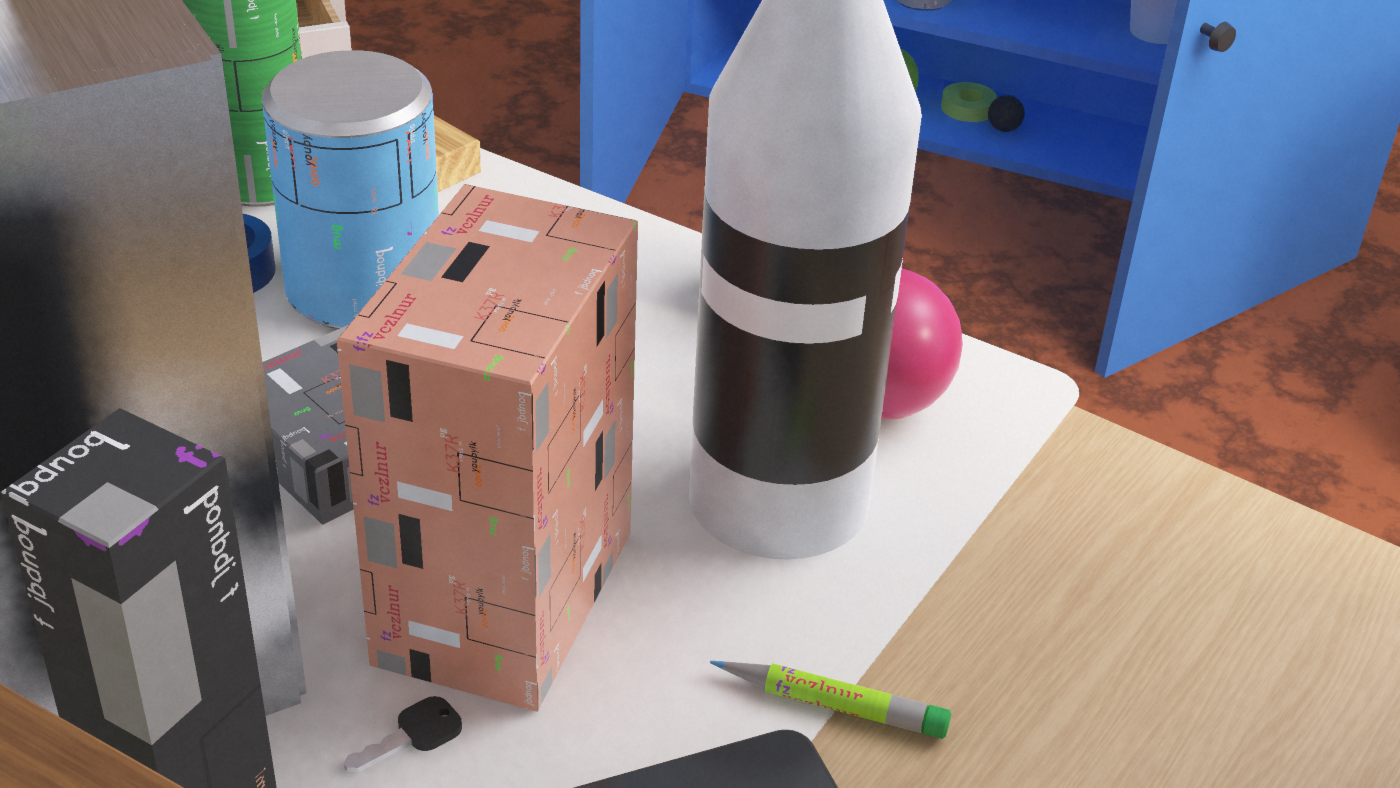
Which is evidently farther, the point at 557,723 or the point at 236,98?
the point at 236,98

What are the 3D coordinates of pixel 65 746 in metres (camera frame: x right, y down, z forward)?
(-0.135, 0.075, 0.387)

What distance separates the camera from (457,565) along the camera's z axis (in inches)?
24.81

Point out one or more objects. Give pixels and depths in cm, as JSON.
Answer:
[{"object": "can", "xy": [348, 175], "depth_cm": 78.6}, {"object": "key", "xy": [412, 731], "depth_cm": 65.0}]

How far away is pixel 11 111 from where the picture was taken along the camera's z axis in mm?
481

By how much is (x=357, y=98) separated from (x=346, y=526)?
0.624 ft

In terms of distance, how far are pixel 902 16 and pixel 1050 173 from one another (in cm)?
26.2

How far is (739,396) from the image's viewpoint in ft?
2.27

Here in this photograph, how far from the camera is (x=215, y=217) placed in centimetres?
53.0

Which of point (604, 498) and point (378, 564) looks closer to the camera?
point (378, 564)

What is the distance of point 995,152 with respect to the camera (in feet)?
7.32

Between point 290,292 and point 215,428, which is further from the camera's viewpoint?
point 290,292

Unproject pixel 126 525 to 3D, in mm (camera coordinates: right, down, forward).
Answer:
(-146, 33, 462)

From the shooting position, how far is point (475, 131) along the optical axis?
2.25m

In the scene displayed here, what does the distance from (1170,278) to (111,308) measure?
1495 mm

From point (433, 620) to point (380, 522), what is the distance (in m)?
0.04

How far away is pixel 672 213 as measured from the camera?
6.944ft

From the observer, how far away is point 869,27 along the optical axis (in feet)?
2.01
